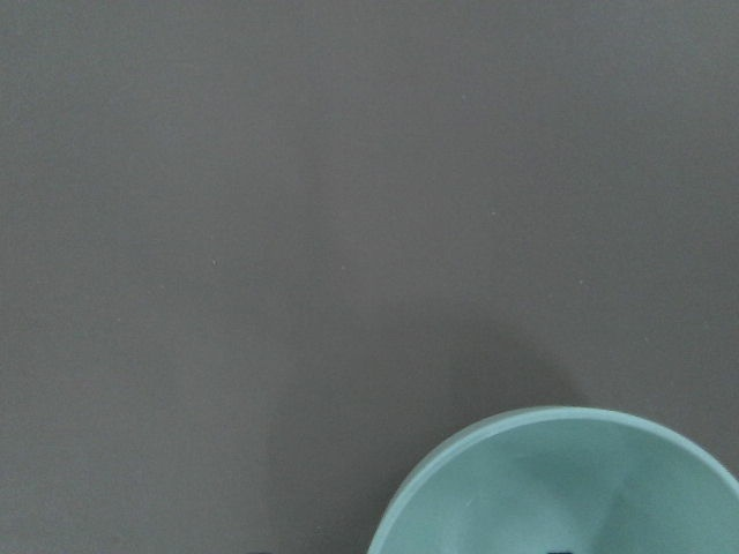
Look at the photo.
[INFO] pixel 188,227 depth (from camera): 219 mm
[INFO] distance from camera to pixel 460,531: 213 mm
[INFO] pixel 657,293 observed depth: 221 mm
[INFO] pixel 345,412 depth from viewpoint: 219 mm
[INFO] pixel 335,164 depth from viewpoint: 220 mm
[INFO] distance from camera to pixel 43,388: 218 mm
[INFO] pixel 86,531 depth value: 218 mm
